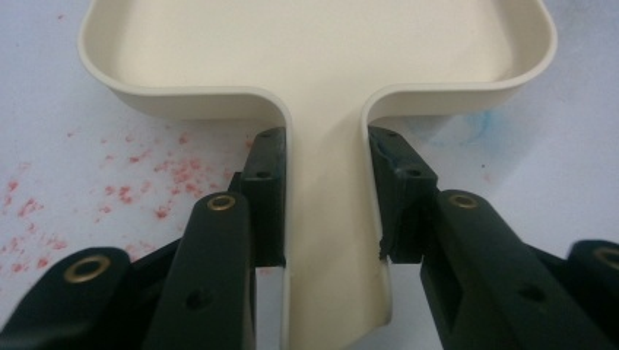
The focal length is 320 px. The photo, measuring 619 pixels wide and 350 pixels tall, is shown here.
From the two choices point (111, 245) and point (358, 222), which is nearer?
point (358, 222)

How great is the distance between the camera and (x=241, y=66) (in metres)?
0.124

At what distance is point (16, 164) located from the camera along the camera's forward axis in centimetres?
15.2

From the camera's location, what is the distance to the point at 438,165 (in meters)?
0.149

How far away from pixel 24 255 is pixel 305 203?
133mm

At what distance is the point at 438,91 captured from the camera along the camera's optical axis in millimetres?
97

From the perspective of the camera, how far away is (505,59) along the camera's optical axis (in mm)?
121

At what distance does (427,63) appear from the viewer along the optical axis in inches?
4.87

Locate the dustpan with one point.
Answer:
(321, 50)

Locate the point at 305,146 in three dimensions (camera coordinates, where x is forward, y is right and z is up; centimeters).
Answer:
(10.9, -0.1, 1.0)

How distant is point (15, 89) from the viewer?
0.535ft

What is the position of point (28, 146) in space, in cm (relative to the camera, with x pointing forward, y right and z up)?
(15.4, -13.8, 1.4)

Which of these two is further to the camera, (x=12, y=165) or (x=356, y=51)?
(x=12, y=165)

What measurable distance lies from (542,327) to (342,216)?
62 millimetres

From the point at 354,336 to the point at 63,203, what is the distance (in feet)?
0.466

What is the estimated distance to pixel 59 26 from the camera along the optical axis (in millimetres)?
174

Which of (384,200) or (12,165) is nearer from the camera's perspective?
(384,200)

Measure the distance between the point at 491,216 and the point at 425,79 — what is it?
2.76 inches
